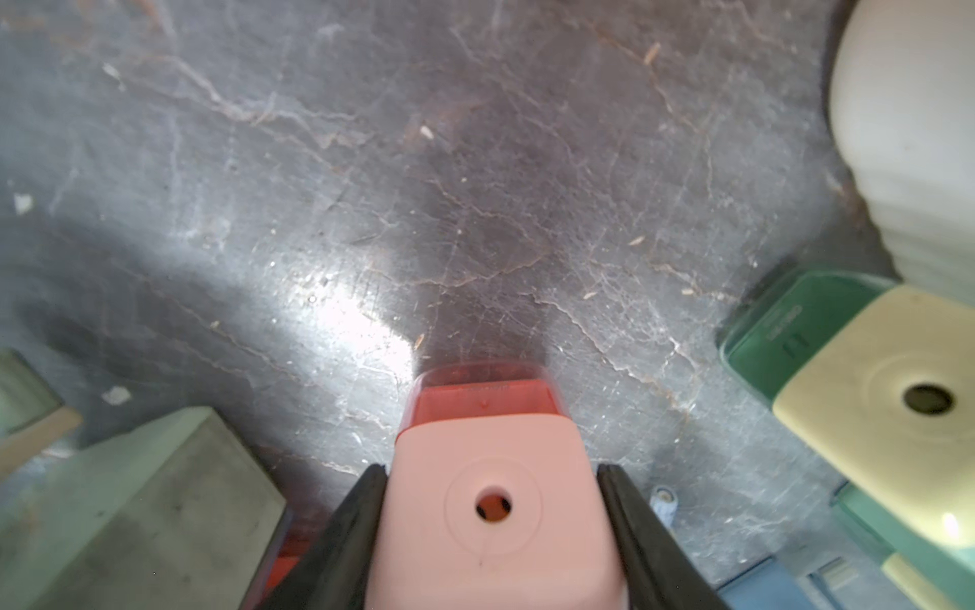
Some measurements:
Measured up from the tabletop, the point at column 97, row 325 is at 0.0 cm.
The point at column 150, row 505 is 3.5 cm above the tabletop.
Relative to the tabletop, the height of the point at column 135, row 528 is 4.1 cm.
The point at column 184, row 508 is 3.1 cm above the tabletop.
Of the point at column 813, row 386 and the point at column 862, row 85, the point at column 813, row 386 is higher.
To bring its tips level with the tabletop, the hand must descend 4.5 cm.
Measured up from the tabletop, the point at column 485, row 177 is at 0.0 cm.
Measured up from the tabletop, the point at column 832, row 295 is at 2.3 cm.
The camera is 11.0 cm above the tabletop.
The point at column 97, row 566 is 5.0 cm above the tabletop.
